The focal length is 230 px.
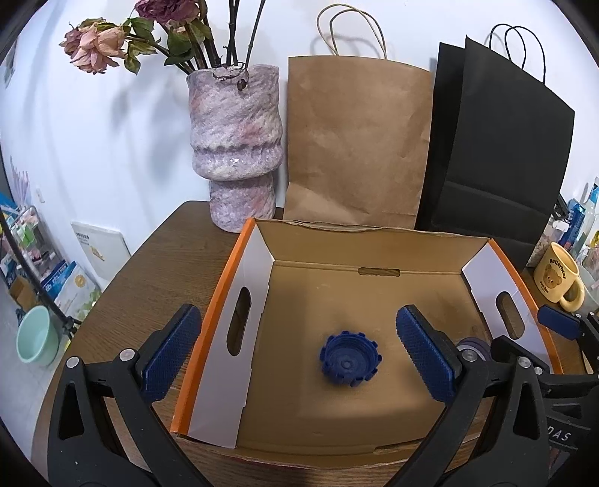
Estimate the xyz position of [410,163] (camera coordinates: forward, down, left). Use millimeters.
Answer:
(274, -108, -150)

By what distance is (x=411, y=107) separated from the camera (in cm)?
23.6

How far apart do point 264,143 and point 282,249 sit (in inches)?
5.24

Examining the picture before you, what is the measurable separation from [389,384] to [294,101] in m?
0.35

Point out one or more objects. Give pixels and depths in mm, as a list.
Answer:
- blue bumpy cap (350, 358): 190 mm

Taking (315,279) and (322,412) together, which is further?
(315,279)

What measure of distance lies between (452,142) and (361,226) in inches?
6.17

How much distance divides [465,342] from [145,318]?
1.164 ft

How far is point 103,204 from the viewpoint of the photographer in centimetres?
51.4

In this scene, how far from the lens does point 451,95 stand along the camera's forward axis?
19.6cm

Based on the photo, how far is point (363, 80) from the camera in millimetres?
233

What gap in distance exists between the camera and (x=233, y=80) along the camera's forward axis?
0.20m

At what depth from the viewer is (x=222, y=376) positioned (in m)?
0.14

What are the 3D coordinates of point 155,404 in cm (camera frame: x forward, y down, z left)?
(14.1, 14.7, 12.9)

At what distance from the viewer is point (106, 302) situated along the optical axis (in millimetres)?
217

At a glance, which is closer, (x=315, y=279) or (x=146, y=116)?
(x=315, y=279)

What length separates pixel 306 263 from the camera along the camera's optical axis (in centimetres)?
28.9

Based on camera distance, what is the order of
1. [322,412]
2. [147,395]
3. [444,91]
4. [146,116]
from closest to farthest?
[147,395] → [322,412] → [444,91] → [146,116]
